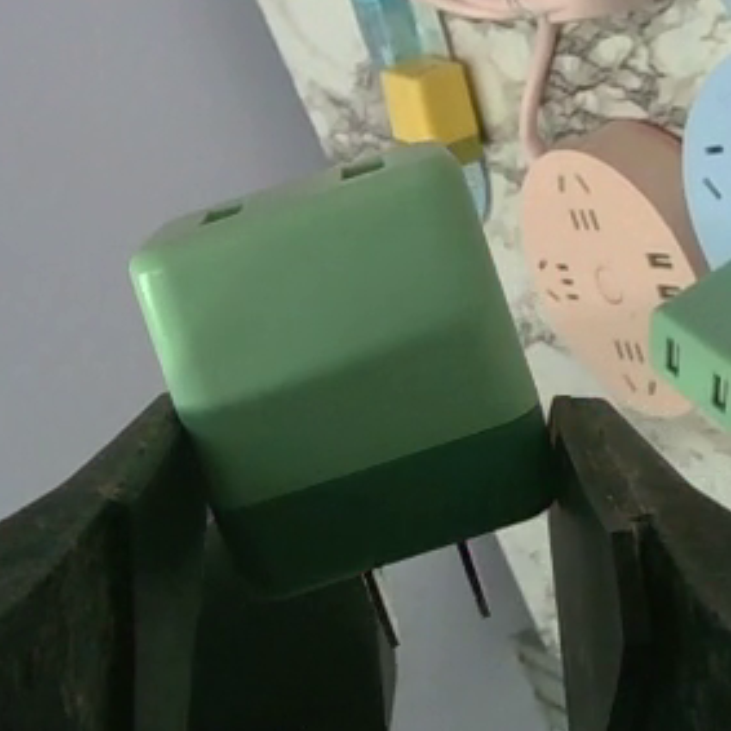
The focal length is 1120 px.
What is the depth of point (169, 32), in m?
0.700
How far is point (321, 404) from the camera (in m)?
0.126
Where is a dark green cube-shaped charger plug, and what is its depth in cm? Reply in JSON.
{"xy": [321, 298], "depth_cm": 12.5}
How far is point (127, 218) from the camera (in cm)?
68.4
